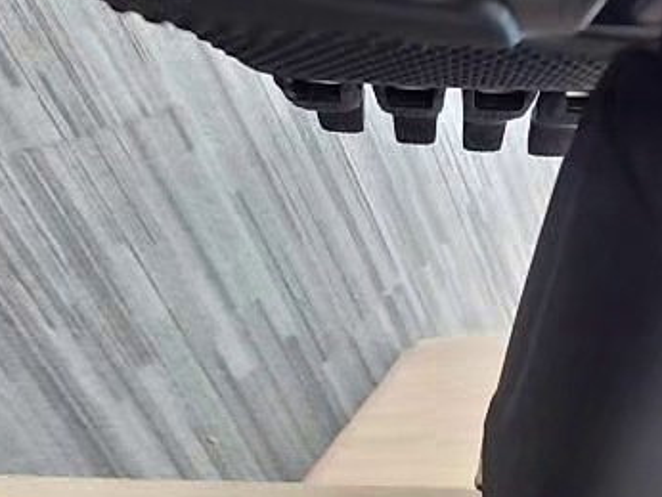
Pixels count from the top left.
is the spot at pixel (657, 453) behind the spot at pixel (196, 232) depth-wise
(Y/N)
N
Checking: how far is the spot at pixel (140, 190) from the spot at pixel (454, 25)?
88.6 cm
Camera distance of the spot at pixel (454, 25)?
5.0 cm
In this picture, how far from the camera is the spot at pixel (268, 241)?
104.3 cm
